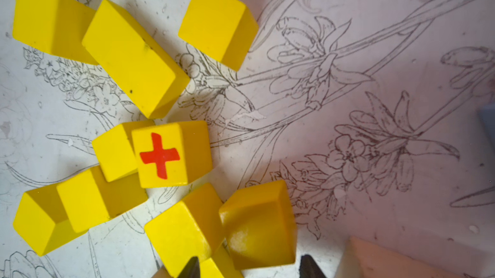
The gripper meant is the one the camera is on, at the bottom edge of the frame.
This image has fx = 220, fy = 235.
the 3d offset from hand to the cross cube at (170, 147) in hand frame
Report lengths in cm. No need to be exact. left: 4 centimetres, up: 4 centimetres, forward: 3 centimetres
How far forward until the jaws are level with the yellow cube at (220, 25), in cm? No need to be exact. 4 centimetres
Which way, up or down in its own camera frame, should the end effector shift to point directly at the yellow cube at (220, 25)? up
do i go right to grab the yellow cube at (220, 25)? no
